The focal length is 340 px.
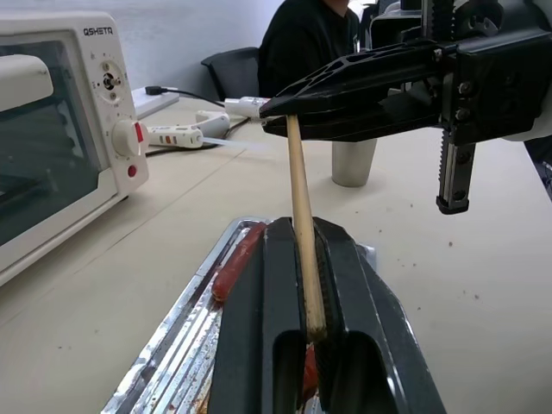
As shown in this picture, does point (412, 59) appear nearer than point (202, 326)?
Yes

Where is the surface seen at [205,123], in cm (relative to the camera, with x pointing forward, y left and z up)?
(53.8, 10.9, 13.3)

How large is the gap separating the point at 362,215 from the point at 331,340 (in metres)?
0.307

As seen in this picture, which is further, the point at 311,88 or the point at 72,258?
the point at 72,258

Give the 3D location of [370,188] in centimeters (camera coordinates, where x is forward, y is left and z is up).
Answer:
(40.5, -11.4, 2.3)

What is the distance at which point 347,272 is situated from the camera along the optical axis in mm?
68

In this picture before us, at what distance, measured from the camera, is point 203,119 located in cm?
60.9

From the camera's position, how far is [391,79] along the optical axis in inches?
5.21

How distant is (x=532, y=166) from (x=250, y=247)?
40.2cm

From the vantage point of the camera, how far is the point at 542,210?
0.354m

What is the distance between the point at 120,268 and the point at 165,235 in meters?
0.055

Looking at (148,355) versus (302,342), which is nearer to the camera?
(302,342)

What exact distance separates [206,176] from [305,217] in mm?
370

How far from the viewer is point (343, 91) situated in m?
0.133

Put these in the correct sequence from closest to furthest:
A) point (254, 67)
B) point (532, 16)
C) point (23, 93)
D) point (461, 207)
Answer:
point (532, 16) → point (461, 207) → point (23, 93) → point (254, 67)

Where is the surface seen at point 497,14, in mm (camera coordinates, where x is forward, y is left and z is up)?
(131, -87, 76)

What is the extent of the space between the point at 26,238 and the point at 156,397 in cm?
16.2

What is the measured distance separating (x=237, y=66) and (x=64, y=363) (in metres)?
0.944

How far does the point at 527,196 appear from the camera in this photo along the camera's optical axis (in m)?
0.381

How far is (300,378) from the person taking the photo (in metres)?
0.060

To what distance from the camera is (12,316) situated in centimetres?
25.0

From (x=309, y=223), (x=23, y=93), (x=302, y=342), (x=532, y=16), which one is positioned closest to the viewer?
(x=302, y=342)

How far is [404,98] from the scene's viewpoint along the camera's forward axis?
0.481ft
